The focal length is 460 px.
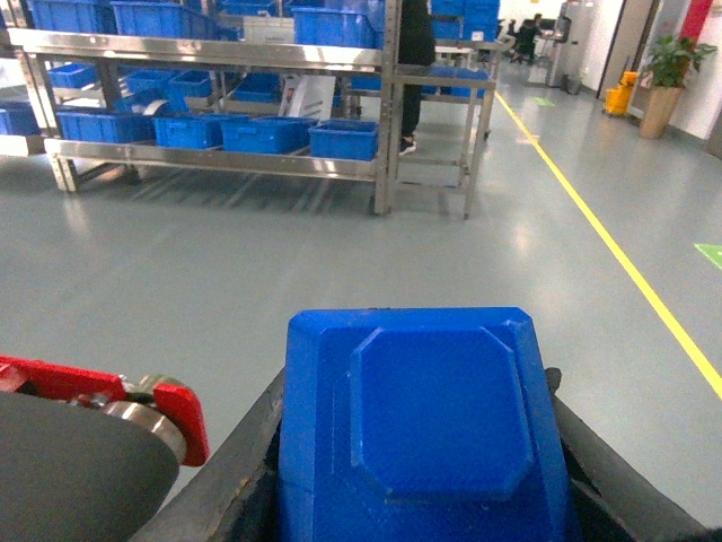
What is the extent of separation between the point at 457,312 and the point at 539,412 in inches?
0.83

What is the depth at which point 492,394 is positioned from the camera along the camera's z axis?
0.223 feet

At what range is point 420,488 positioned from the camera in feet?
0.204

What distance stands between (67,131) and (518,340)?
123.69 inches

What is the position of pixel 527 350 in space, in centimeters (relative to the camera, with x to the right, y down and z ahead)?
(2.5, 1.1, 7.3)

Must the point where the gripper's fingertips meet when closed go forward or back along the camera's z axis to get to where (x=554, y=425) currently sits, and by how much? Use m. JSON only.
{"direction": "back", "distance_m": 0.026}

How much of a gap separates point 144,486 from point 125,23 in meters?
2.587

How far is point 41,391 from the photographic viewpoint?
15.98 inches

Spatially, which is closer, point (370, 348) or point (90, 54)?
point (370, 348)

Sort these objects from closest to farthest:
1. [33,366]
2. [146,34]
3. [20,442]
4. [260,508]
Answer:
[260,508]
[20,442]
[33,366]
[146,34]

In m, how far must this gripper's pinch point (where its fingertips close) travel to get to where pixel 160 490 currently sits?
0.351

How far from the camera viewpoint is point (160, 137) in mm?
2598

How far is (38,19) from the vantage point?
226.6 cm

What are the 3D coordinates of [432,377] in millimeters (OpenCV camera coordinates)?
(9, 14, 67)

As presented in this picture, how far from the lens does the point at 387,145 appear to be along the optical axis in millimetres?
2556

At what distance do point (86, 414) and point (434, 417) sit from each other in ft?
1.275

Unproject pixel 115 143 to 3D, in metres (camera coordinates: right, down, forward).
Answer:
(-1.428, -0.775, 2.536)

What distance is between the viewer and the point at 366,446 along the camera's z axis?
63 mm

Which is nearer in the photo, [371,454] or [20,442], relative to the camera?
[371,454]

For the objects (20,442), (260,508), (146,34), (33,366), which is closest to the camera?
(260,508)

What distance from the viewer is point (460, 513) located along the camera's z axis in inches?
2.45

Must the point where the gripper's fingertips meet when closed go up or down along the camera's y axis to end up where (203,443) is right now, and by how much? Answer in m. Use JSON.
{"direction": "down", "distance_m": 0.127}

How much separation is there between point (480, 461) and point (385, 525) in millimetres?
16

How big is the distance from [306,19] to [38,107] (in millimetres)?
1609

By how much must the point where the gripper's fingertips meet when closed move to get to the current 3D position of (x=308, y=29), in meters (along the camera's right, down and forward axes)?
(-0.309, -1.236, 2.077)

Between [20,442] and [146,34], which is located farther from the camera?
[146,34]

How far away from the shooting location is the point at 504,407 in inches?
2.65
